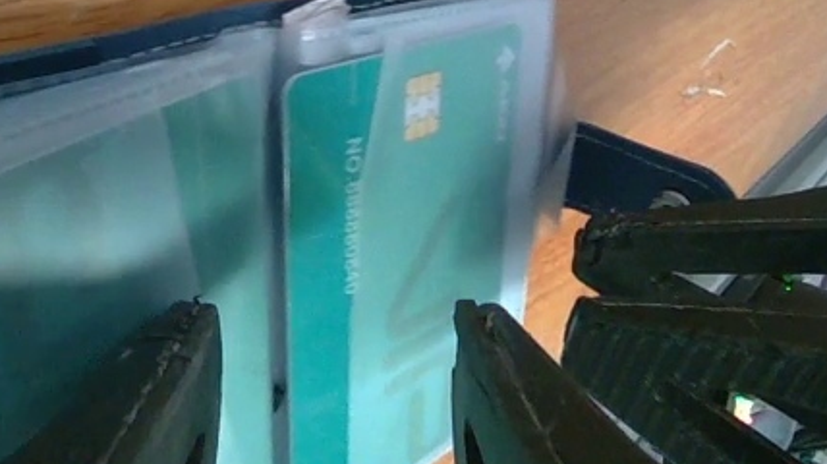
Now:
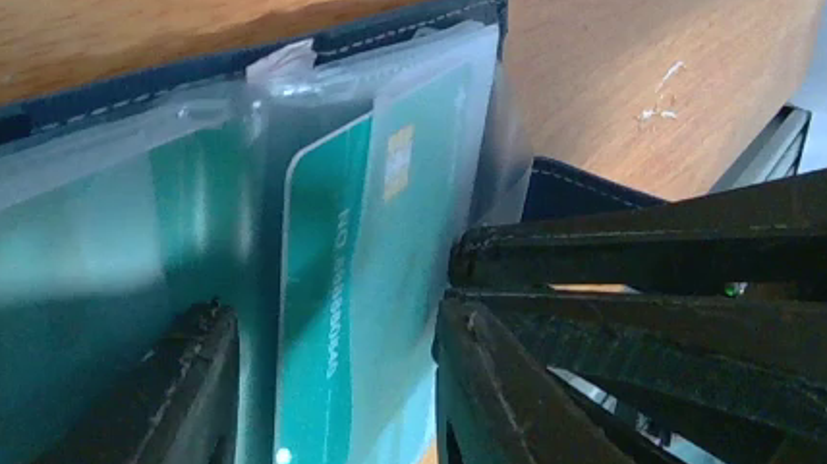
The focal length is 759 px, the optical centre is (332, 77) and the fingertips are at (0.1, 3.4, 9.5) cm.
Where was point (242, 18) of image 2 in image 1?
out of view
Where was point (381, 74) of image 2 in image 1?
[410, 25]
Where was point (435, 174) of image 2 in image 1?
[478, 128]
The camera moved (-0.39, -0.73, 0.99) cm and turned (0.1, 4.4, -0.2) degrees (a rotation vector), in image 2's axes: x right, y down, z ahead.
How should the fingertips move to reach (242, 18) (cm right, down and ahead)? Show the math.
Match in image 1: out of view, so can't triangulate
Estimated depth: about 10.0 cm
Right of the camera = (x - centre x) * depth / focal length = (242 - 332) * 10.0 / 759 = -1.2 cm
Down from the camera = (y - centre y) * depth / focal length = (18 - 77) * 10.0 / 759 = -0.8 cm
Offset = (right, down, depth) - fingertips = (-1.2, -0.8, 10.0) - (0.1, 3.4, 9.5) = (-1.3, -4.2, 0.5) cm
Would the fingertips close on that exact spot? no
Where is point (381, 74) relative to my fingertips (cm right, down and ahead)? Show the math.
Match in image 1: (410, 25)
Lens distortion: small
Corrected for the turn = (410, 25) rotated by (-0.1, -4.4, 0.2) degrees = (352, 27)
Disparity in y = 27 - 74 = -47 px
Pixels from centre = 27 - 77 = -50 px
Depth = (focal length * move down - pixels from centre * move ahead) / disparity = (759 * (-0.73) - (-50) * 0.99) / (-47) = (-554.07 - (-49.5)) / (-47) = -504.57 / (-47) = 10.7 cm
Right of the camera = (x - centre x) * depth / focal length = (381 - 332) * 10.7 / 759 = 0.7 cm
Down from the camera = (y - centre y) * depth / focal length = (74 - 77) * 10.7 / 759 = 0.0 cm
Offset = (right, down, depth) - fingertips = (0.7, 0.0, 10.7) - (0.1, 3.4, 9.5) = (0.6, -3.4, 1.2) cm
Would the fingertips close on that exact spot? no
